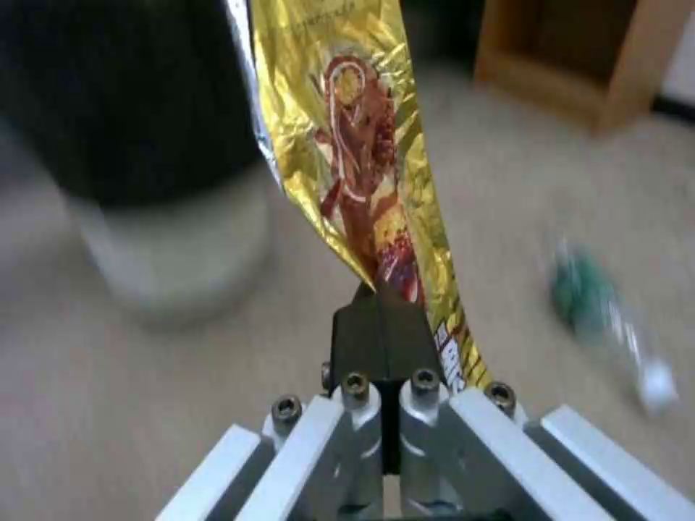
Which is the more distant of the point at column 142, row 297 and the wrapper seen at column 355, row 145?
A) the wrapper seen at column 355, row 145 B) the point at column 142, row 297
B
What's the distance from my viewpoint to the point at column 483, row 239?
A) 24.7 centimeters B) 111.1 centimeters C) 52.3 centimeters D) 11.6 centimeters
C
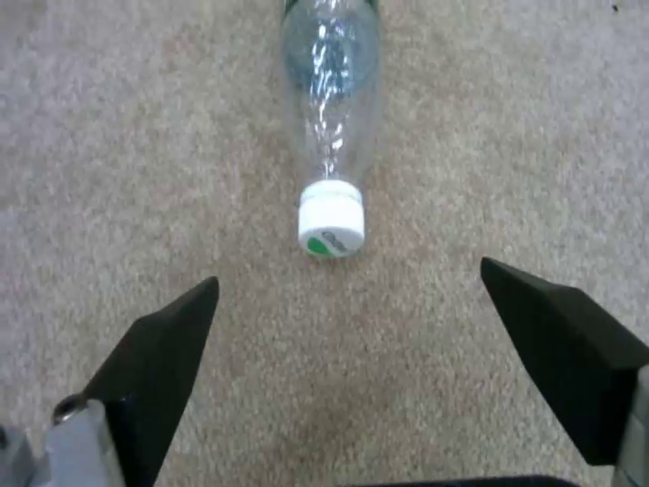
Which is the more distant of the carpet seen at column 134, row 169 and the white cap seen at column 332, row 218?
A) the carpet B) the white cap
A
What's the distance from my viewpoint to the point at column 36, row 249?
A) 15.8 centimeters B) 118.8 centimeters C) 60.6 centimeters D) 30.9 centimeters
A
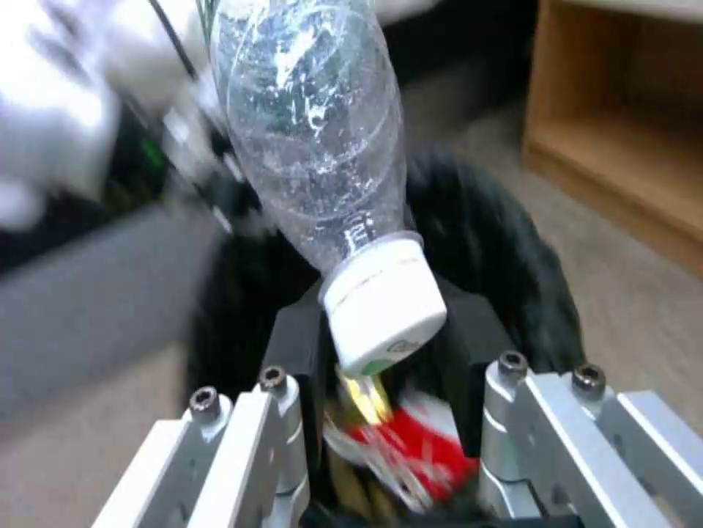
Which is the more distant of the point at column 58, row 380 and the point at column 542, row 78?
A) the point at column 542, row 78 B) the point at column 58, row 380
A
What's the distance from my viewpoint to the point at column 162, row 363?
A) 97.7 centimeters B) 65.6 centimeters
B
